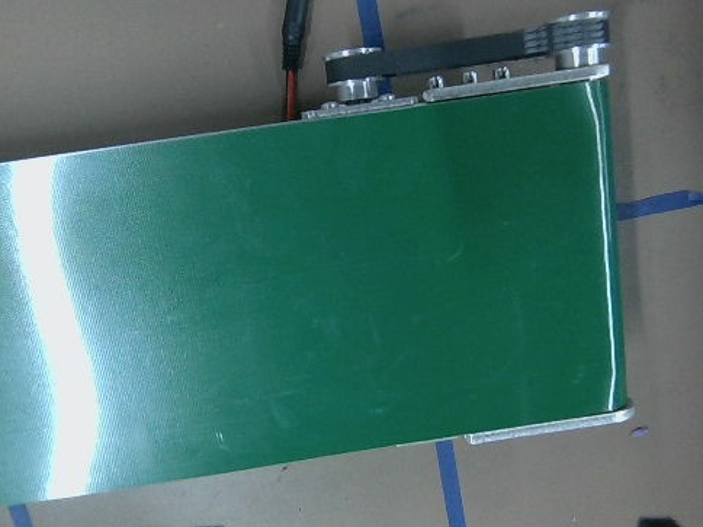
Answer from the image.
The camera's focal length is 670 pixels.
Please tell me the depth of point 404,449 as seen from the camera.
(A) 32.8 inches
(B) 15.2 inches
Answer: B
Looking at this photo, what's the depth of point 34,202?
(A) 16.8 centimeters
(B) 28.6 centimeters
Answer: B
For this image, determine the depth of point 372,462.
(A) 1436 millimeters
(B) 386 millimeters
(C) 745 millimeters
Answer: B
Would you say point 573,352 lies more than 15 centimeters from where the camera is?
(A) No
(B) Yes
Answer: B
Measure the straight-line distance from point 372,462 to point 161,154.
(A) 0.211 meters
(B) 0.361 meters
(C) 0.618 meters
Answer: A
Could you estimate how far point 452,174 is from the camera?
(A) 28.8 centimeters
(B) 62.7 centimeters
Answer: A
